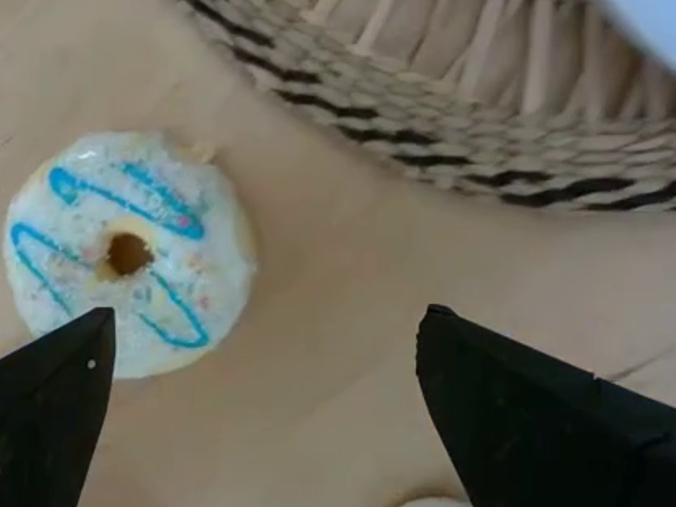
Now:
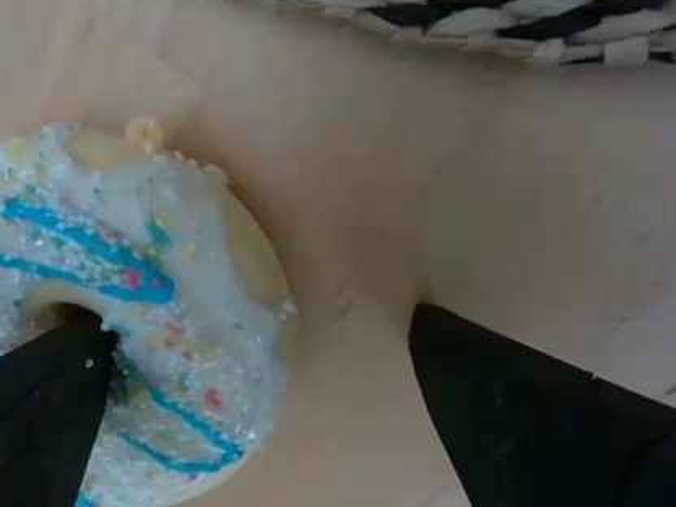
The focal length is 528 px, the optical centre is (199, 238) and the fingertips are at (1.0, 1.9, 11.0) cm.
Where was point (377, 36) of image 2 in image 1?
[337, 140]
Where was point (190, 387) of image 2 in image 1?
[193, 292]
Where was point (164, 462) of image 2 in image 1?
[162, 336]
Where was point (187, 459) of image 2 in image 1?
[177, 336]
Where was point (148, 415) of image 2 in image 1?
[163, 305]
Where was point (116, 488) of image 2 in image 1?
[126, 349]
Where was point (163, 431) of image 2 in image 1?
[168, 316]
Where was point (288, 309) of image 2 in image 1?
[254, 266]
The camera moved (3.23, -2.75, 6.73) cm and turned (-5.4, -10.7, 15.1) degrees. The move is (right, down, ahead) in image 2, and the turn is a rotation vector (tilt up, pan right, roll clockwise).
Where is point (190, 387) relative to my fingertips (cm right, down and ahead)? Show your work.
Match in image 1: (193, 292)
Lens distortion: small
With the camera's turn undone = (193, 292) rotated by (5.4, 10.7, -15.1) degrees = (299, 230)
Shift in y = 230 − 387 = -157 px
Pixels from centre = 230 − 238 = -8 px
Depth = (focal length × move down − pixels from centre × move ahead) ÷ shift = (528 × (-2.75) − (-8) × 6.73) ÷ (-157) = (-1452 − (-53.84)) ÷ (-157) = -1398.16 ÷ (-157) = 8.9 cm
Right of the camera = (x − centre x) × depth ÷ focal length = (190 − 199) × 8.9 ÷ 528 = -0.2 cm
Down from the camera = (y − centre y) × depth ÷ focal length = (387 − 238) × 8.9 ÷ 528 = 2.5 cm
Offset = (right, down, depth) − fingertips = (-0.2, 2.5, 8.9) − (1.0, 1.9, 11.0) = (-1.2, 0.6, -2.1) cm
If I closed now, would that point be between the fingertips? yes
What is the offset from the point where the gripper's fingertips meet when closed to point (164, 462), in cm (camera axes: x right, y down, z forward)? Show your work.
Match in image 1: (162, 336)
Lens distortion: small
With the camera's turn undone = (162, 336) rotated by (5.4, 10.7, -15.1) degrees = (280, 280)
Shift in y = 280 − 462 = -182 px
Pixels from centre = 280 − 238 = 42 px
Depth = (focal length × move down − pixels from centre × move ahead) ÷ shift = (528 × (-2.75) − 42 × 6.73) ÷ (-182) = (-1452 − 282.66) ÷ (-182) = -1734.66 ÷ (-182) = 9.5 cm
Right of the camera = (x − centre x) × depth ÷ focal length = (164 − 199) × 9.5 ÷ 528 = -0.6 cm
Down from the camera = (y − centre y) × depth ÷ focal length = (462 − 238) × 9.5 ÷ 528 = 4.0 cm
Offset = (right, down, depth) − fingertips = (-0.6, 4.0, 9.5) − (1.0, 1.9, 11.0) = (-1.6, 2.1, -1.5) cm
If I closed now, would that point be between the fingertips? maybe
